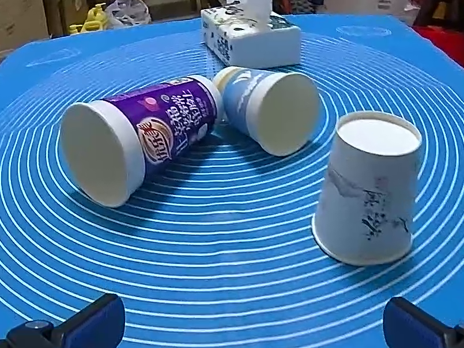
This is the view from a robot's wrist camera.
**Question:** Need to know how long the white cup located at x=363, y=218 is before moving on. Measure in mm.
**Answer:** 96 millimeters

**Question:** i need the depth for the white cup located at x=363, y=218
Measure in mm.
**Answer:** 247 millimeters

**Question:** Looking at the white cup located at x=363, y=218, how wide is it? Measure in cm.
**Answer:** 5.7 centimeters

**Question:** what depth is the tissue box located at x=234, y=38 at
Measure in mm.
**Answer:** 468 millimeters

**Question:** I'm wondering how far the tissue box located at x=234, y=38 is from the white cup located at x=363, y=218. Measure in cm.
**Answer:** 30.7 centimeters

